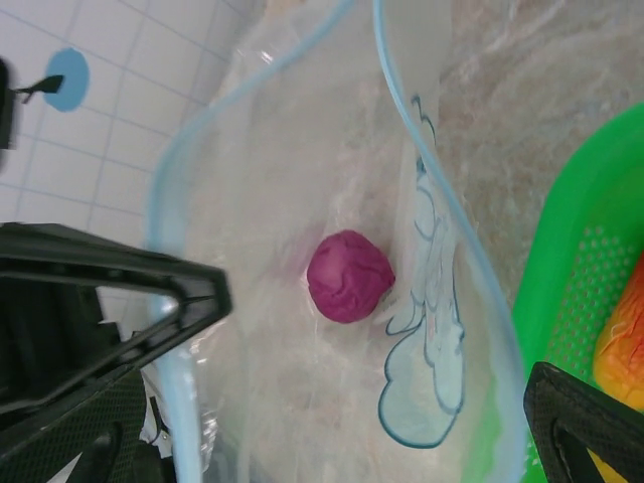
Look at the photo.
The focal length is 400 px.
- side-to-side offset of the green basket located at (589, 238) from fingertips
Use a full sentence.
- The lateral shift required before the jaws line up with the green basket is 12.9cm to the right.
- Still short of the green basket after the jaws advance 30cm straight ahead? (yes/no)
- No.
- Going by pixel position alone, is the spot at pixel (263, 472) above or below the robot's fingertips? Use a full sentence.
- The spot at pixel (263, 472) appears below the robot's fingertips in the picture.
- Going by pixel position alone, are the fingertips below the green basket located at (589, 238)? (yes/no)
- Yes.
